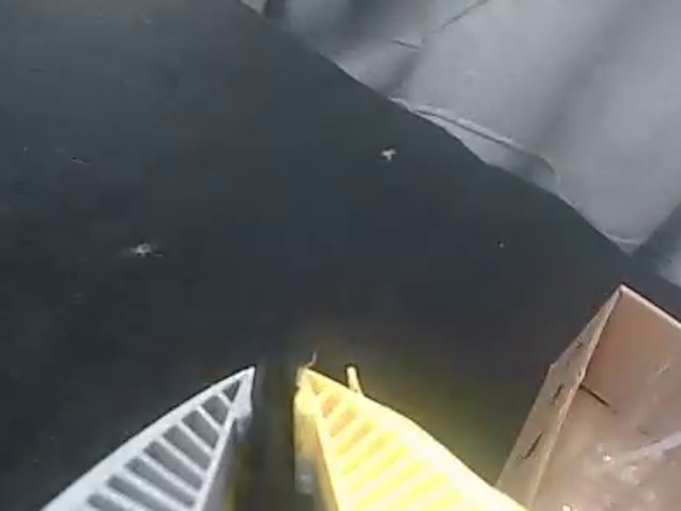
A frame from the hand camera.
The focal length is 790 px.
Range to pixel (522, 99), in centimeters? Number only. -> 63.2
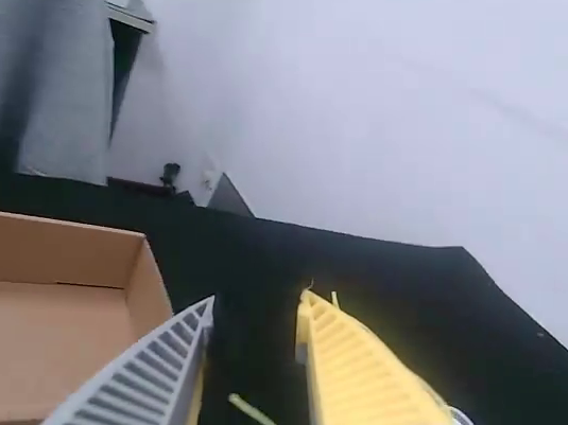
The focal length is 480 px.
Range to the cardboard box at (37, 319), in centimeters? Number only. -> 32.3
